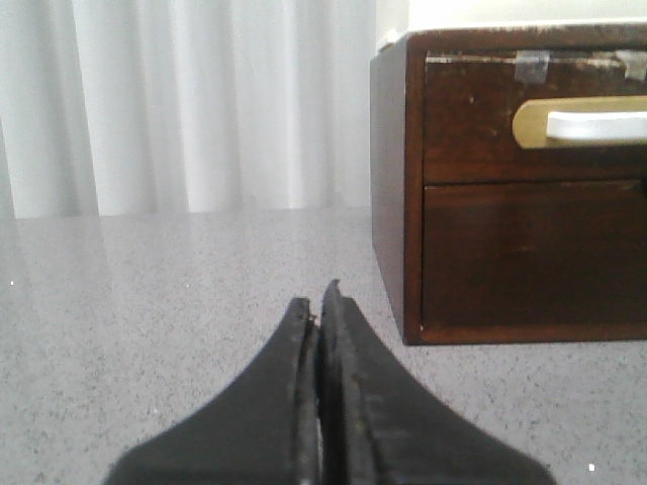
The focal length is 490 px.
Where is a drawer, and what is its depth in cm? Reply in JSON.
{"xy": [529, 262], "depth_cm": 33.5}
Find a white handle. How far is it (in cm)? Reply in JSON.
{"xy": [625, 125], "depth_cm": 28.1}
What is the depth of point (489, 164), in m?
0.320
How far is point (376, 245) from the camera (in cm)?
52.8
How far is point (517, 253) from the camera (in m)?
0.333
